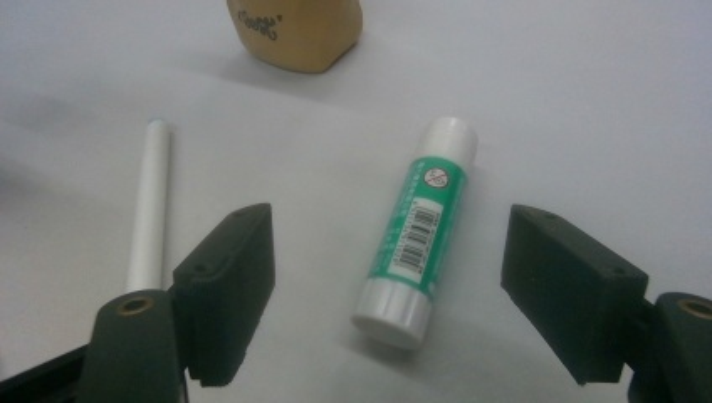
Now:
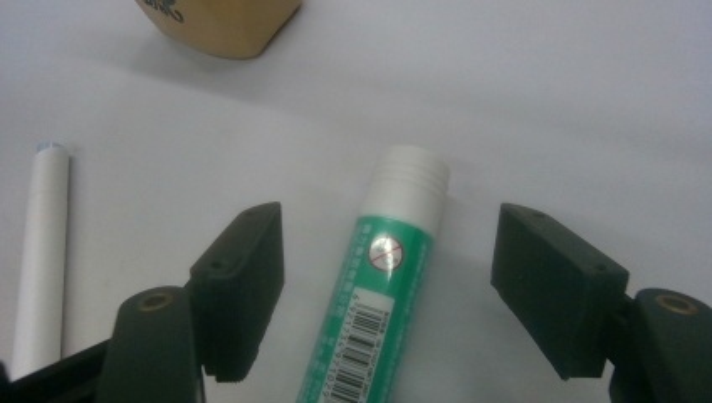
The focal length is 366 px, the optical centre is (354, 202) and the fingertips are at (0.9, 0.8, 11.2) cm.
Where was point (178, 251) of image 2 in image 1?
[257, 196]
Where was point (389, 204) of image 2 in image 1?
[436, 150]
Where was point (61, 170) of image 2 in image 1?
[166, 138]
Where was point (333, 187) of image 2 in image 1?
[383, 158]
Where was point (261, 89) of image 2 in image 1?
[325, 94]
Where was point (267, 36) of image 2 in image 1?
[332, 58]
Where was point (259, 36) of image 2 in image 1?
[329, 55]
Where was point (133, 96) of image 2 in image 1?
[222, 94]
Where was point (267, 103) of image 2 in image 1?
[331, 103]
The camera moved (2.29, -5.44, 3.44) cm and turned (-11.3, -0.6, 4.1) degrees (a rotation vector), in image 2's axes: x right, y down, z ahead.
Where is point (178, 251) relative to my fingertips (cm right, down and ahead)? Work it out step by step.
Same point in image 1: (257, 196)
Lens distortion: small
With the camera's turn undone = (257, 196) rotated by (11.3, 0.6, -4.1) degrees = (256, 130)
Parallax in y = 130 − 251 = -121 px
Pixels from centre = 130 − 202 = -72 px
Depth = (focal length × move down − pixels from centre × move ahead) ÷ parallax = (366 × (-5.44) − (-72) × 3.44) ÷ (-121) = (-1991.04 − (-247.68)) ÷ (-121) = -1743.36 ÷ (-121) = 14.4 cm
Right of the camera = (x − centre x) × depth ÷ focal length = (178 − 354) × 14.4 ÷ 366 = -6.9 cm
Down from the camera = (y − centre y) × depth ÷ focal length = (251 − 202) × 14.4 ÷ 366 = 1.9 cm
From the fingertips = (right, down, depth) − fingertips = (-6.9, 1.9, 14.4) − (0.9, 0.8, 11.2) = (-7.8, 1.1, 3.2) cm
Would closing now pinch that exact spot? no
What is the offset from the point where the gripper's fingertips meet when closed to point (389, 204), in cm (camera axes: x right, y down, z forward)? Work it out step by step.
Same point in image 1: (436, 150)
Lens distortion: small
With the camera's turn undone = (436, 150) rotated by (11.3, 0.6, -4.1) degrees = (438, 67)
Parallax in y = 67 − 204 = -137 px
Pixels from centre = 67 − 202 = -135 px
Depth = (focal length × move down − pixels from centre × move ahead) ÷ parallax = (366 × (-5.44) − (-135) × 3.44) ÷ (-137) = (-1991.04 − (-464.4)) ÷ (-137) = -1526.64 ÷ (-137) = 11.1 cm
Right of the camera = (x − centre x) × depth ÷ focal length = (389 − 354) × 11.1 ÷ 366 = 1.1 cm
Down from the camera = (y − centre y) × depth ÷ focal length = (204 − 202) × 11.1 ÷ 366 = 0.1 cm
From the fingertips = (right, down, depth) − fingertips = (1.1, 0.1, 11.1) − (0.9, 0.8, 11.2) = (0.2, -0.7, -0.1) cm
Would closing now pinch that exact spot? yes
